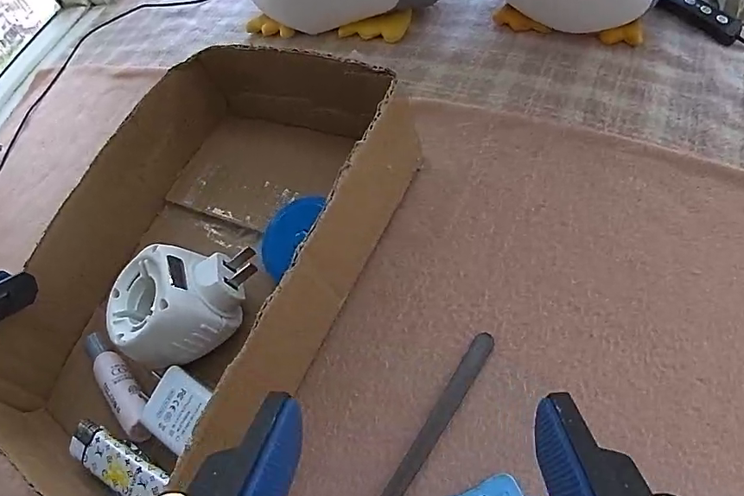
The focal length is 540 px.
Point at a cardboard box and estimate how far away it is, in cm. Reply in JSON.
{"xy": [327, 254], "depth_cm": 22.8}
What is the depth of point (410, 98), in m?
0.33
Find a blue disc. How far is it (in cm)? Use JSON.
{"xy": [289, 223], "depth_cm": 26.8}
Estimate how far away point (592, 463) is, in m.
0.09
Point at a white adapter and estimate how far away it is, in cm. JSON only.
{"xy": [177, 403], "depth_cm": 22.4}
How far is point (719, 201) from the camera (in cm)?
24.6
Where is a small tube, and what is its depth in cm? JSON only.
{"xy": [117, 378], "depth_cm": 24.5}
